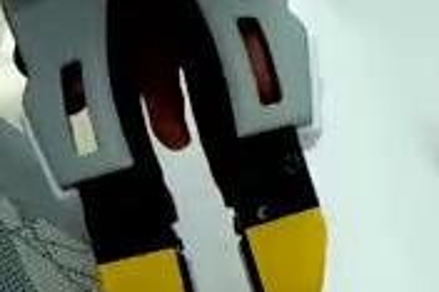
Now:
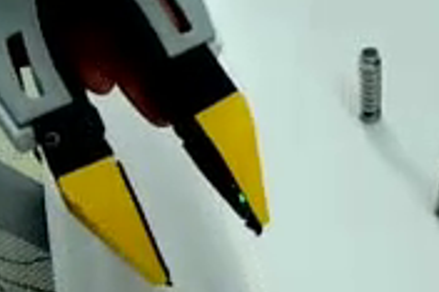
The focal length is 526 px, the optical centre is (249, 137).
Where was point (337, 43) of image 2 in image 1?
[425, 89]
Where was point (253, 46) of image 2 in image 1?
[342, 82]
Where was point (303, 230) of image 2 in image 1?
[370, 280]
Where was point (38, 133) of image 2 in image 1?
moved
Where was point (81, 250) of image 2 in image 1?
hidden
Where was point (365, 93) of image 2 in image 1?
out of view
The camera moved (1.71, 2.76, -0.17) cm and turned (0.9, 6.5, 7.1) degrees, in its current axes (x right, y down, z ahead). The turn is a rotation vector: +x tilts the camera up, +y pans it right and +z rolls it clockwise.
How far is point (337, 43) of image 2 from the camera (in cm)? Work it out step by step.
Match in image 1: (425, 89)
Lens distortion: too large to triangulate
Depth by eye ≈ 41.5 cm
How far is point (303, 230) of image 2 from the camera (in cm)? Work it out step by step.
Match in image 1: (370, 280)
Lens distortion: too large to triangulate
Depth by eye ≈ 30.8 cm
